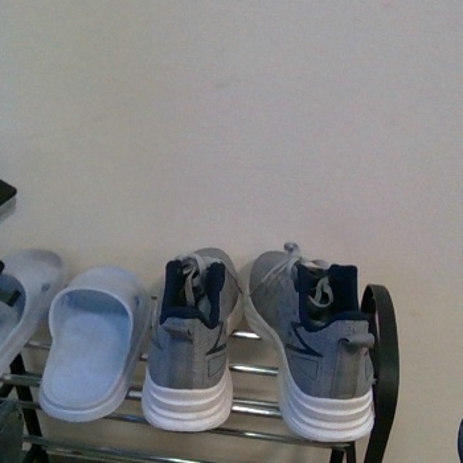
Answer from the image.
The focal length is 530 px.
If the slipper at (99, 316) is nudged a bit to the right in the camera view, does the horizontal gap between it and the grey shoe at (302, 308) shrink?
yes
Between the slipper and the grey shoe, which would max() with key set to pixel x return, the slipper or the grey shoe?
the grey shoe
